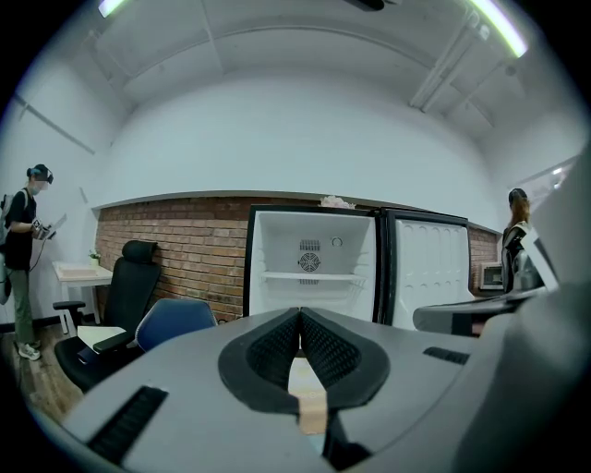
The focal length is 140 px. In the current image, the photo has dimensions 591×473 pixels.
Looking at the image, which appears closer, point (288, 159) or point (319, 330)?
point (319, 330)

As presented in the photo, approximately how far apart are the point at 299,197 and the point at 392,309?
713mm

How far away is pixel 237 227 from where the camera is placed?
86.8 centimetres

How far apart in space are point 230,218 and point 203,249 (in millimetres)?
286

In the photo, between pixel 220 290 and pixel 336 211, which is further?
pixel 220 290

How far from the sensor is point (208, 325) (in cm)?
56.4

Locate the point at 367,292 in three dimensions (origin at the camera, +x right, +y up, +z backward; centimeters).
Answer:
(23.4, -18.0, -42.0)

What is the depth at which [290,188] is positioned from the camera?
0.764 metres

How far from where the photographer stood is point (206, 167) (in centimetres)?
77.1

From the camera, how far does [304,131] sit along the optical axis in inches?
32.17

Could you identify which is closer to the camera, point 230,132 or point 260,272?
point 260,272

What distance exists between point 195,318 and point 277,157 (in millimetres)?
1010

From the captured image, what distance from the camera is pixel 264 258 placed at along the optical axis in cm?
51.9

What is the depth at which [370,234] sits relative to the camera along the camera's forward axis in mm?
430

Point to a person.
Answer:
(27, 249)

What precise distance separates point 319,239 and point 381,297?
1.151 feet

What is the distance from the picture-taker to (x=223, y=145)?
793 mm

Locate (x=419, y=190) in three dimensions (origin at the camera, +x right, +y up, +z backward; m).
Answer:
(0.900, 0.350, -0.797)
